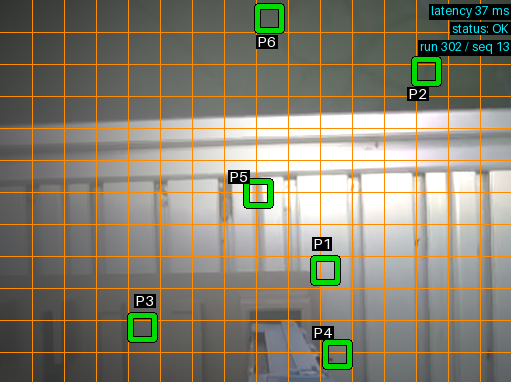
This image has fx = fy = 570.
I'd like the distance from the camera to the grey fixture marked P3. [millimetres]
Around 335 millimeters.
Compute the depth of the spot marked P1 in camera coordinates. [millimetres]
Around 347 millimeters.
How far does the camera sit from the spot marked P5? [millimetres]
Around 353 millimeters.
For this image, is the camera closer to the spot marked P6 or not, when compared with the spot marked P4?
No.
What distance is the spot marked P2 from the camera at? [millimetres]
Around 1209 millimeters.
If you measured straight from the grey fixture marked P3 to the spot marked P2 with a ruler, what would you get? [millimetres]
Around 1027 millimeters.
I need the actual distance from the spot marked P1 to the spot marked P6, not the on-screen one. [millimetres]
Around 961 millimeters.
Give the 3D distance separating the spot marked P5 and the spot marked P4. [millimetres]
Around 111 millimeters.
